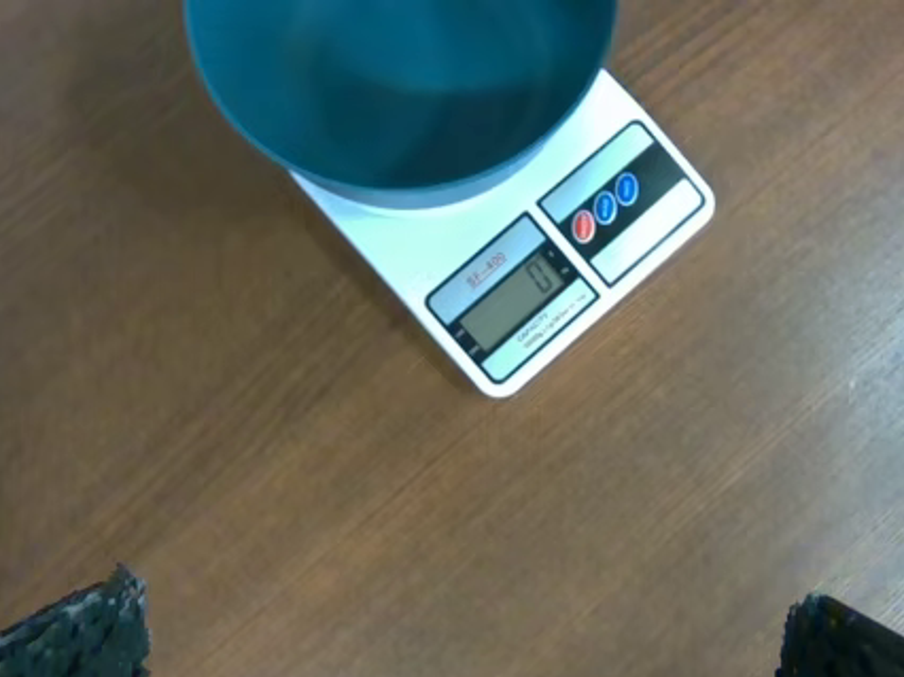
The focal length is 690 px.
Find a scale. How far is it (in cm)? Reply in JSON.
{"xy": [510, 264], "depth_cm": 33.5}
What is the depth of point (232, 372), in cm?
35.1
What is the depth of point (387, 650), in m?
0.334
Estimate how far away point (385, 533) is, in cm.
34.0
